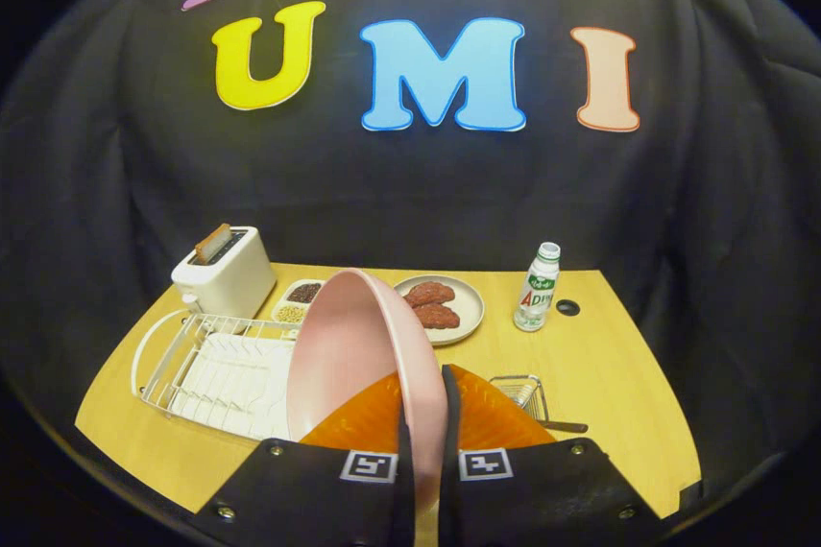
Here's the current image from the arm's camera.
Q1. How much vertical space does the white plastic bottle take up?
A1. It stands 21 centimetres high.

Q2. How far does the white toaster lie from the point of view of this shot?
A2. It's 51 centimetres away.

